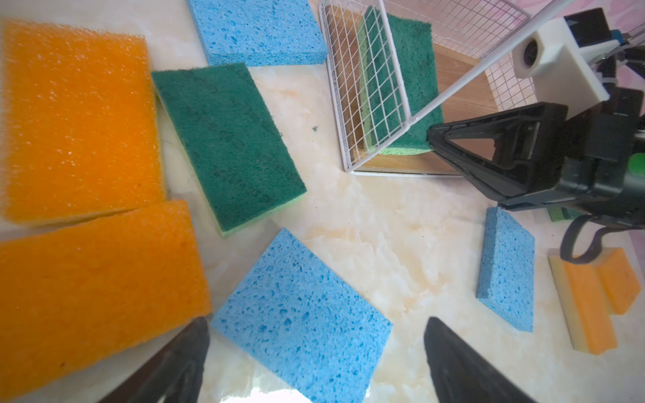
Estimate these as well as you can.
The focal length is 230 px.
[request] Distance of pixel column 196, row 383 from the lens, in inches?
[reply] 3.3 in
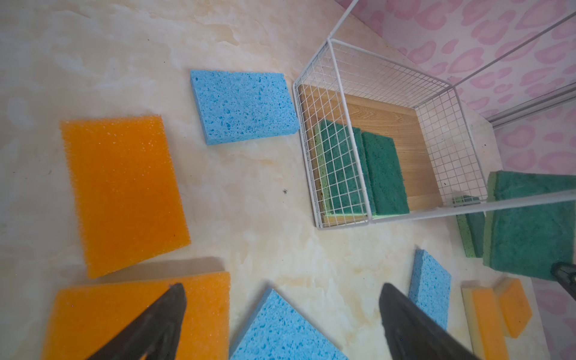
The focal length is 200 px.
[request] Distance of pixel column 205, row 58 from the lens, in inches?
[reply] 9.6 in
